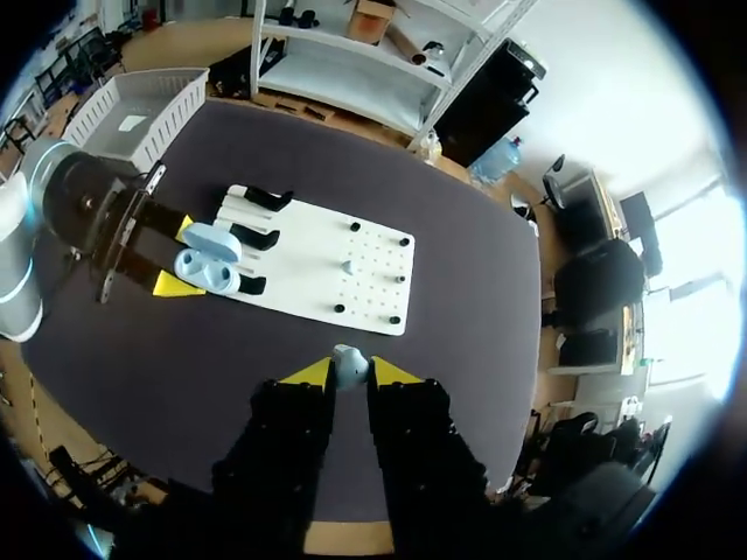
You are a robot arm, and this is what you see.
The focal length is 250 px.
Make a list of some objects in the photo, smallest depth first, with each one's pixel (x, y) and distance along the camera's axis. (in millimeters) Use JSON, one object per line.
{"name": "white pegboard", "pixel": [326, 265], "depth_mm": 333}
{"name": "black cabinet", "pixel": [497, 97], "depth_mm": 1001}
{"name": "cardboard box", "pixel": [292, 105], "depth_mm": 1262}
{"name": "white metal shelf", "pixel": [351, 89], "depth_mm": 1296}
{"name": "blue water bottle", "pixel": [504, 155], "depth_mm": 1344}

